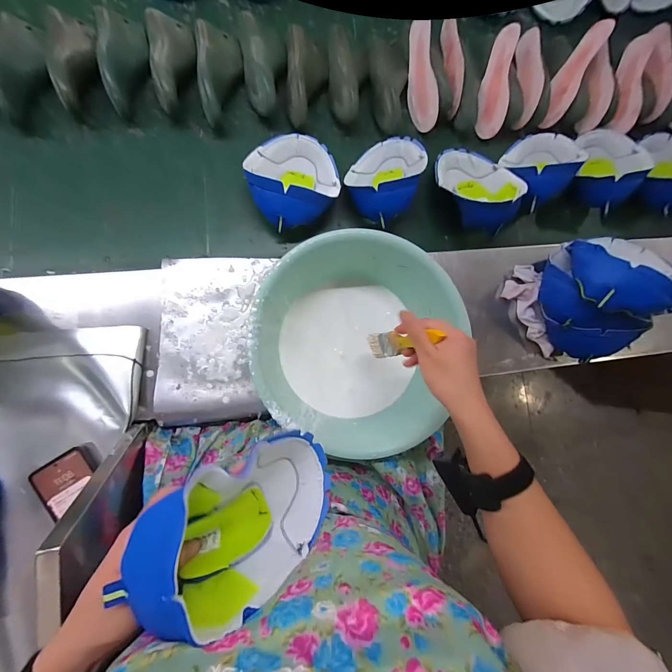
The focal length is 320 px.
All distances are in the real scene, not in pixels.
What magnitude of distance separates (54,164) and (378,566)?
75.2cm

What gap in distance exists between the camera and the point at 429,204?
1.981ft

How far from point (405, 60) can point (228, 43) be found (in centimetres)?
33.1

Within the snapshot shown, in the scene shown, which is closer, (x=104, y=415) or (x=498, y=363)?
(x=104, y=415)

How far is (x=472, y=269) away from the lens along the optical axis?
60.4cm

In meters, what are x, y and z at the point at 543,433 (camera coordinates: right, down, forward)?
(0.889, 0.415, 1.369)

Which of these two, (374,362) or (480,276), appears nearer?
(374,362)

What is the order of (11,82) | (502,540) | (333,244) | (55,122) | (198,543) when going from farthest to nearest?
1. (55,122)
2. (11,82)
3. (333,244)
4. (502,540)
5. (198,543)

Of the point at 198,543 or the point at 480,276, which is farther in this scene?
the point at 480,276

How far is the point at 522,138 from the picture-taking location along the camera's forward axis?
672mm

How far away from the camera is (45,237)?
1.745 feet

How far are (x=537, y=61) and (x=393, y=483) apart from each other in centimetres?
83.0

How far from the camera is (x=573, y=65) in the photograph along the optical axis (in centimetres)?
65.0

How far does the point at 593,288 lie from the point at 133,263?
0.741 metres

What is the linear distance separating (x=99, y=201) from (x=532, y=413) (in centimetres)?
159.1

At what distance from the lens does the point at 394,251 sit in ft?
1.557

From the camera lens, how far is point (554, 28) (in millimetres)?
686

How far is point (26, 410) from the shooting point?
0.464m

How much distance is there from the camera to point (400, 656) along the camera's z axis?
17.4cm

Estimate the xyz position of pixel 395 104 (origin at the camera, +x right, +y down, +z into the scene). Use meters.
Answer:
(0.110, -0.426, 0.590)

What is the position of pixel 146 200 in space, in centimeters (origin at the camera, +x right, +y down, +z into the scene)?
(-33.2, -23.9, 56.2)

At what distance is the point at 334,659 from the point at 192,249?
559 millimetres

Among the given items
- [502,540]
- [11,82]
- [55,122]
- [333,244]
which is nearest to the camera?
[502,540]
